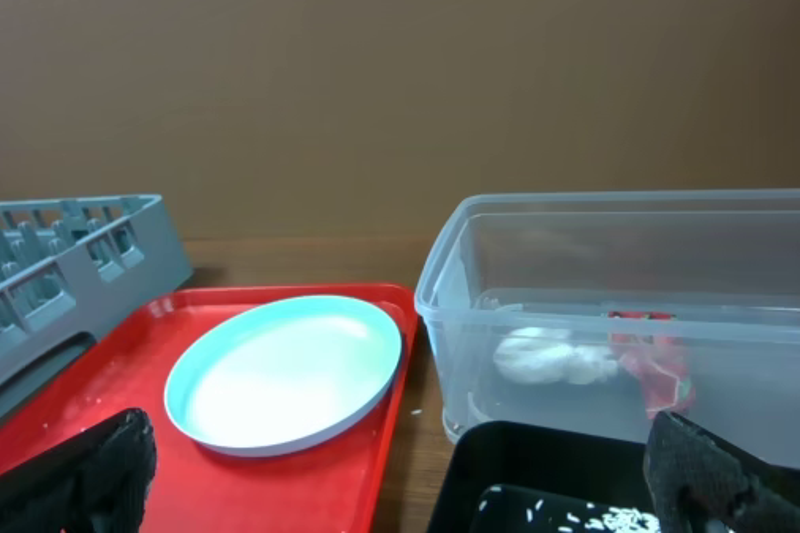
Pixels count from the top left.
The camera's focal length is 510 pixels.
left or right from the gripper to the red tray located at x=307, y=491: left
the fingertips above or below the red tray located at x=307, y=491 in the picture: above
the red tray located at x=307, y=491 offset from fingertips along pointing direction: 14.7 centimetres
